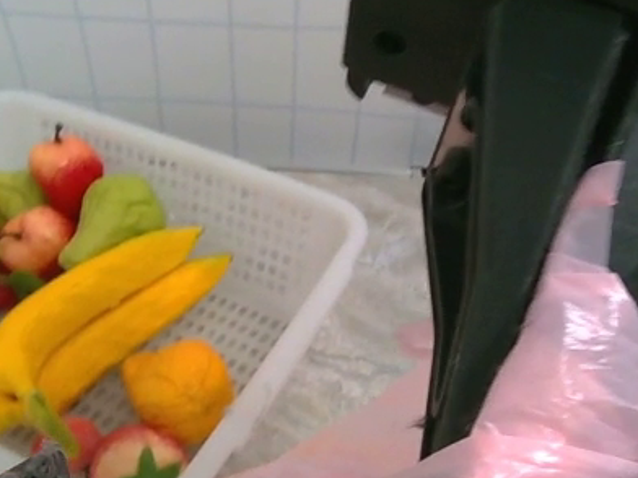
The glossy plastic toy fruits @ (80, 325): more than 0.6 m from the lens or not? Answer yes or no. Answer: No
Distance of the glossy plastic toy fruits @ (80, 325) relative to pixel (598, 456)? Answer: 0.398 m
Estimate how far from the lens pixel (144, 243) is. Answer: 0.463 m
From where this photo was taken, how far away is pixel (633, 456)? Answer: 0.088 m
